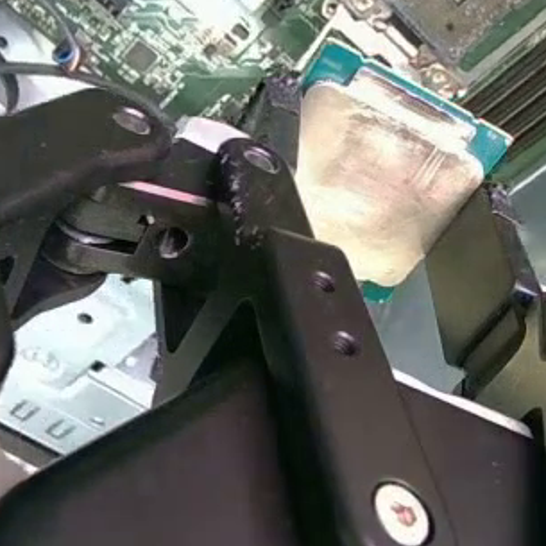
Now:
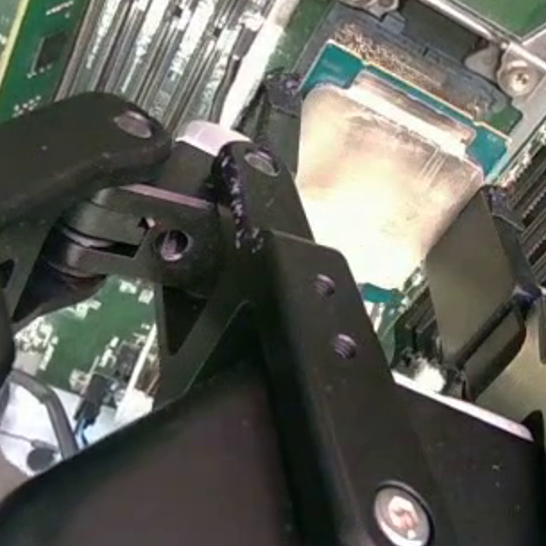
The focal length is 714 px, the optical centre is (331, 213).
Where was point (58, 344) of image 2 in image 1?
[183, 90]
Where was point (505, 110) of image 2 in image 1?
out of view
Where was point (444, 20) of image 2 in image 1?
out of view
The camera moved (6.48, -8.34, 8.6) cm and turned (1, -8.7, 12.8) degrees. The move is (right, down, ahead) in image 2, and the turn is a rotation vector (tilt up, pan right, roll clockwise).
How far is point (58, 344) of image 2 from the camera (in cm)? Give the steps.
Match in image 1: (183, 90)
Lens distortion: small
Without the rotation = (183, 90) rotated by (-1, 8.7, -12.8) degrees = (271, 128)
Shift in y = 128 − 344 = -216 px
Pixels from centre = 128 − 213 = -85 px
Depth = (focal length × move down − pixels from centre × move ahead) / shift = (714 × (-8.34) − (-85) × 8.6) / (-216) = (-5954.76 − (-731)) / (-216) = -5223.76 / (-216) = 24.2 cm
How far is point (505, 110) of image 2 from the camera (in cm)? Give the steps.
Match in image 1: out of view, so can't triangulate
Estimated depth ≈ 18.6 cm
